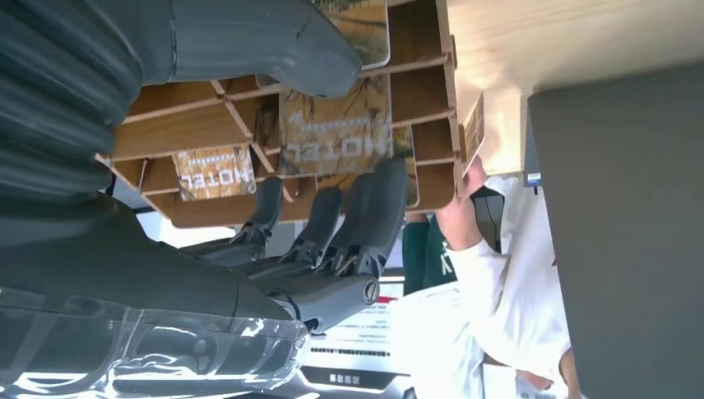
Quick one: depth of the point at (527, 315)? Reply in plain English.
The camera sees the point at (527, 315) at a depth of 71.6 cm.
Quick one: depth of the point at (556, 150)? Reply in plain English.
The camera sees the point at (556, 150) at a depth of 27.9 cm.
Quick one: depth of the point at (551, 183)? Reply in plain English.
The camera sees the point at (551, 183) at a depth of 26.5 cm.
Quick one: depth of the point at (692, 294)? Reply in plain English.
The camera sees the point at (692, 294) at a depth of 19.3 cm.
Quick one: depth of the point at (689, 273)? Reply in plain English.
The camera sees the point at (689, 273) at a depth of 19.9 cm.
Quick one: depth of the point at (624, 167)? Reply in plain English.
The camera sees the point at (624, 167) at a depth of 25.0 cm.
